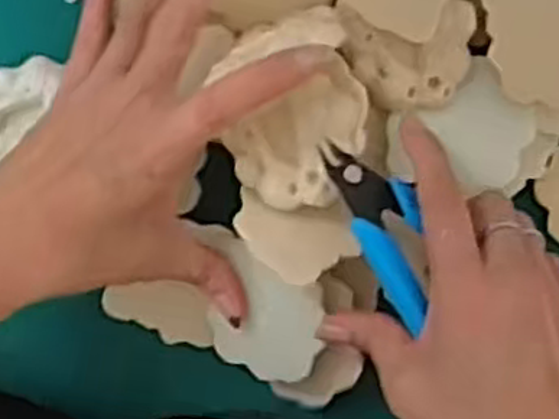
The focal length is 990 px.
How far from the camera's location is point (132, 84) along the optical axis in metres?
0.402

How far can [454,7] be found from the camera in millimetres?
419

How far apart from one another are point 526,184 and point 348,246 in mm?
96

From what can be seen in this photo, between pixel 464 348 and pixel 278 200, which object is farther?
pixel 278 200

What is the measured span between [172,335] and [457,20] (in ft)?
0.628

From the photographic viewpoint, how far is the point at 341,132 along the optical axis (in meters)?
0.407

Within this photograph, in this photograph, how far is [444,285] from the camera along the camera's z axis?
38.3 centimetres

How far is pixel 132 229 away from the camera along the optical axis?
0.405 m

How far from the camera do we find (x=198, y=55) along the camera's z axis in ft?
1.411

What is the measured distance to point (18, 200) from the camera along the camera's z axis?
388 millimetres

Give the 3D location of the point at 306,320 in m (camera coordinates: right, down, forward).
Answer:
(0.012, 0.048, 0.430)

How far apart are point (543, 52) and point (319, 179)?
0.115 meters

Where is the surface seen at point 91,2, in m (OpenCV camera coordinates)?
(-0.081, -0.090, 0.433)

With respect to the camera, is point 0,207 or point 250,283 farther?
point 250,283

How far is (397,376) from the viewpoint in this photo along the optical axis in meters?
0.392

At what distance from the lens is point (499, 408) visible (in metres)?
0.371

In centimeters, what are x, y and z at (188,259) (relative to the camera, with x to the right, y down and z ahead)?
(-3.9, 2.1, 42.7)

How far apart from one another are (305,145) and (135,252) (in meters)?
0.083

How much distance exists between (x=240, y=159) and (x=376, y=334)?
0.307ft

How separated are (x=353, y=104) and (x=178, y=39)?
0.249ft
